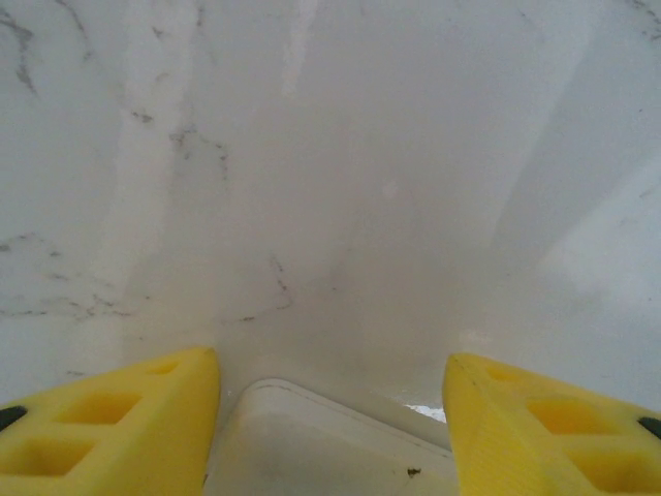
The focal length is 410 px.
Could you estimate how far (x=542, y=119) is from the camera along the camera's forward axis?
0.09 metres

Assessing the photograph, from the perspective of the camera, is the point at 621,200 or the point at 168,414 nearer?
the point at 168,414

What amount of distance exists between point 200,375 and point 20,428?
0.100 ft

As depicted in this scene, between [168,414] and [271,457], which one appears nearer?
[168,414]

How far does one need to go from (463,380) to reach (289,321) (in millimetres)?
39

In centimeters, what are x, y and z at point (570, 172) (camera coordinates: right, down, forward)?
(5.6, -1.7, 9.3)

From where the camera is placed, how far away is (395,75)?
0.08 meters

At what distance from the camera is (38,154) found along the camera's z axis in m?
0.08

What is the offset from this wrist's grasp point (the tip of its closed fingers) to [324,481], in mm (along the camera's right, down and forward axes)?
(-2, 26, 0)

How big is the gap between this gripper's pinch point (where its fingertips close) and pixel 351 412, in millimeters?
12

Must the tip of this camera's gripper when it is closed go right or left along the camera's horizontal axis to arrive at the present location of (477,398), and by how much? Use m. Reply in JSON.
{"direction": "right", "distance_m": 0.027}

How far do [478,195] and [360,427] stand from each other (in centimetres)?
6.1

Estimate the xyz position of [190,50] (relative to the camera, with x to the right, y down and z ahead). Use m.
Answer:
(-0.027, -0.038, 0.078)

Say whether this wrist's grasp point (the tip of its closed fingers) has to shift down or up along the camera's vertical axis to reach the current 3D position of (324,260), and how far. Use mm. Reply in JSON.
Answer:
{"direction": "up", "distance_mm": 26}

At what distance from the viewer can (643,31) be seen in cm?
8.8

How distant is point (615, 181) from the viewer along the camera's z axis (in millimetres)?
94

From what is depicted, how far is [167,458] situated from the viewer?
0.226 ft

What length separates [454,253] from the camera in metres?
0.09

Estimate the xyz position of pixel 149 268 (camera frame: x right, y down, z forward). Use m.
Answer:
(-0.038, 0.005, 0.086)

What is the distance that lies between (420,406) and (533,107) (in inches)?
2.95

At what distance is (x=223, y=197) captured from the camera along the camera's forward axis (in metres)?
0.08

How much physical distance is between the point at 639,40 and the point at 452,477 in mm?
110

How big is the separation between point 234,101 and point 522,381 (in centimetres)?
7.8

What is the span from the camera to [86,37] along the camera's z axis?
0.246ft
